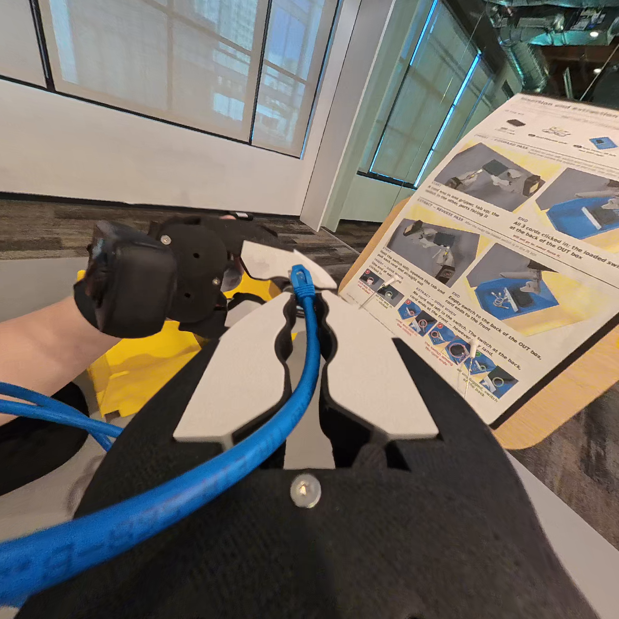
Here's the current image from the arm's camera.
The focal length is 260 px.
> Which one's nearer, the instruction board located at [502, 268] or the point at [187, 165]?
The instruction board located at [502, 268].
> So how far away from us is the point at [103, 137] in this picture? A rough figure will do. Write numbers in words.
Two hundred five centimetres.
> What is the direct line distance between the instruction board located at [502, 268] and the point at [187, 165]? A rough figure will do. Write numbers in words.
Two hundred ninety-two centimetres.
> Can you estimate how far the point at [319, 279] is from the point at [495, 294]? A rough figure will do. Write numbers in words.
Twenty-six centimetres.
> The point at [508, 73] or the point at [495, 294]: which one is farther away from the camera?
The point at [508, 73].
